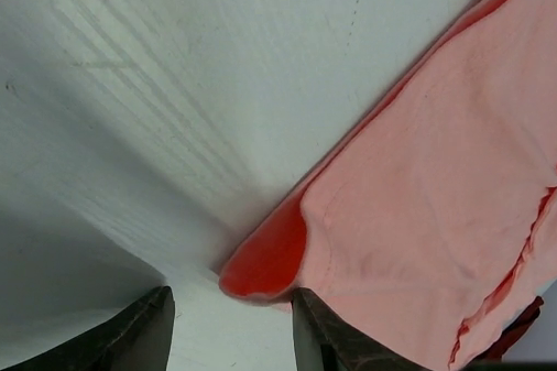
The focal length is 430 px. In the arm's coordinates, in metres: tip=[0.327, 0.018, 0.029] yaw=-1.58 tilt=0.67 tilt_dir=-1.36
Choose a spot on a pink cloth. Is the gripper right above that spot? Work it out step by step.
Pink cloth: pixel (428, 227)
Where the gripper would land: (212, 277)
Gap right in the image: about 0.142 m
Gap up in the image: about -0.047 m (measured parallel to the ground, though from here the point appears above the landing spot)
Image right, in the arm's axes = (cos(yaw), sin(yaw)) = (cos(-1.58), sin(-1.58)) = (-0.009, -1.000)
Image up, in the arm's axes = (-sin(yaw), cos(yaw)) = (1.000, -0.009)
Move = gap right * image right + gap up * image up = 0.142 * (-0.009, -1.000) + (-0.047) * (1.000, -0.009) = (-0.048, -0.142) m
New position = tip + move = (0.327, 0.018) + (-0.048, -0.142) = (0.279, -0.124) m
Distance to move = sqrt((-0.048)^2 + (-0.142)^2) = 0.150 m
Lined up (within 0.02 m)? 0.150 >= 0.02, so no
